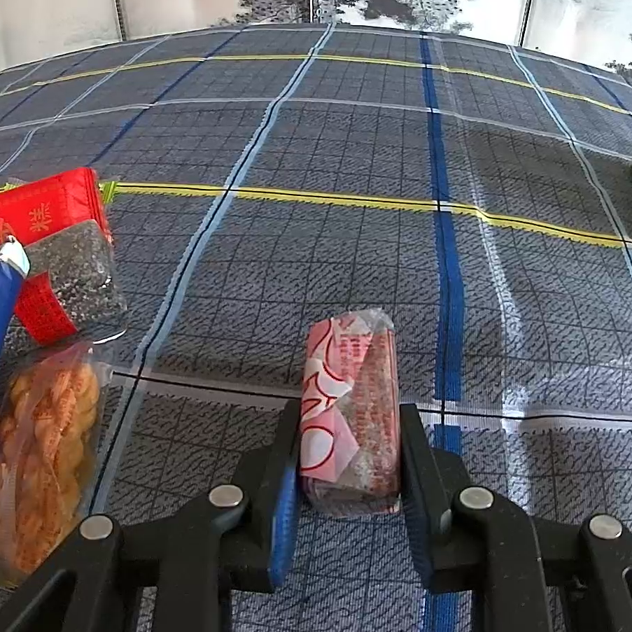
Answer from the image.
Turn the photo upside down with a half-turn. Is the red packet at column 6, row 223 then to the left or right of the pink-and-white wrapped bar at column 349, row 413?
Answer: Right.
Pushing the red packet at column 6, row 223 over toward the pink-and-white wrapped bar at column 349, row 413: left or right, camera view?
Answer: Right.
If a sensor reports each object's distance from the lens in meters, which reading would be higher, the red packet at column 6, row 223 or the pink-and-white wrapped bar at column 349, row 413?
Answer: The red packet.
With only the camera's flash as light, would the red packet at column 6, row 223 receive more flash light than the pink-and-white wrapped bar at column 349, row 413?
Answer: No.
